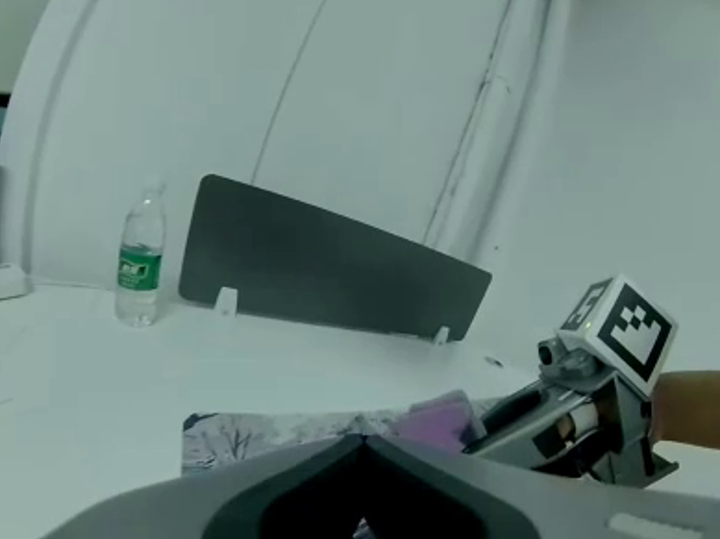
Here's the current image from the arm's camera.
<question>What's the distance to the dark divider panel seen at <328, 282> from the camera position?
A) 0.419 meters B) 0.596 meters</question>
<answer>B) 0.596 meters</answer>
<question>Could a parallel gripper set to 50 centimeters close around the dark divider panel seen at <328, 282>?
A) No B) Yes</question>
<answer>B) Yes</answer>
